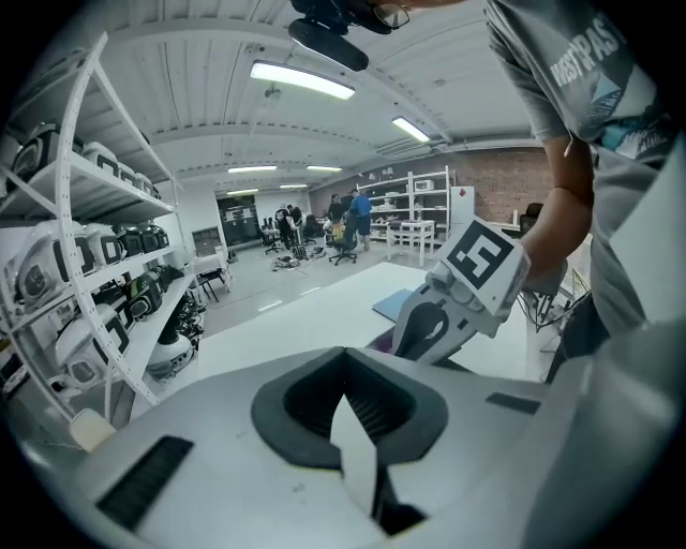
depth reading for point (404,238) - 430 cm
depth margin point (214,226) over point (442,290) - 405 cm
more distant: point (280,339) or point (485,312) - Point (280,339)
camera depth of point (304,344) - 33 cm
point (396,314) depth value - 39 cm
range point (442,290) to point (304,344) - 29 cm
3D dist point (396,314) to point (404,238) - 436 cm
